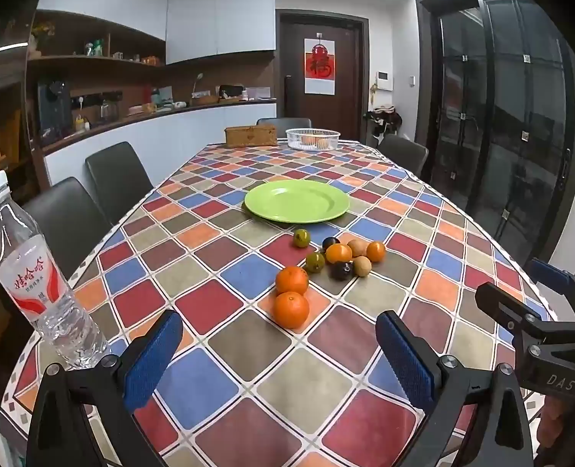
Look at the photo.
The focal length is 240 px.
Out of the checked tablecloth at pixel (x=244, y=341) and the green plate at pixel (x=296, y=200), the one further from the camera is the green plate.
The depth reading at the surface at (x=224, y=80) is 1953 mm.
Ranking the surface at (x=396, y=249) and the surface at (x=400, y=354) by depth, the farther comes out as the surface at (x=396, y=249).
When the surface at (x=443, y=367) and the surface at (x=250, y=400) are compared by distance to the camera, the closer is the surface at (x=443, y=367).
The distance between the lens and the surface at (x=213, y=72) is 1896 mm.
